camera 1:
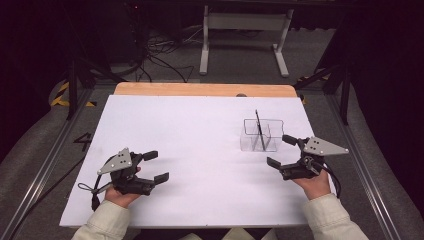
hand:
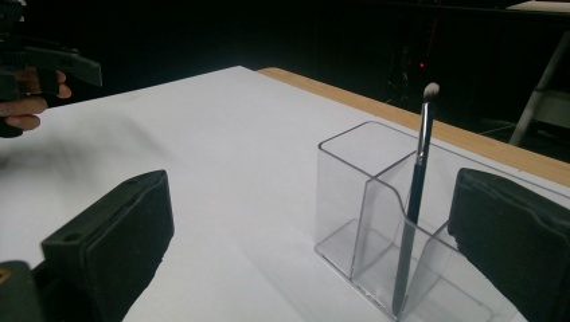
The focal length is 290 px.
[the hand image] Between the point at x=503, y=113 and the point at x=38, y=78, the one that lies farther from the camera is the point at x=503, y=113.
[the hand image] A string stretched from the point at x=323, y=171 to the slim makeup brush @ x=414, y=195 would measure 6 centimeters.
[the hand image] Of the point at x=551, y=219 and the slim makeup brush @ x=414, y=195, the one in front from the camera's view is the point at x=551, y=219.
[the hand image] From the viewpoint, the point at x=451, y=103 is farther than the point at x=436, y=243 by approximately 161 centimeters.
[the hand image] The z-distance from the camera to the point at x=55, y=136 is 43 centimeters.
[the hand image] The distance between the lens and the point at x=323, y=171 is 20 centimeters.
